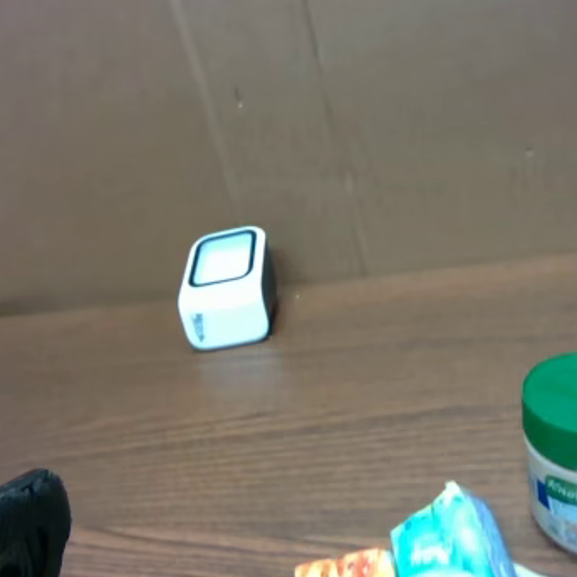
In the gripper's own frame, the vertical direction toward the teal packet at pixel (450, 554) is down.
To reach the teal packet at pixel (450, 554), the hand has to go right.
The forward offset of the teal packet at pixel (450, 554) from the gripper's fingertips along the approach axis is 4.0in.
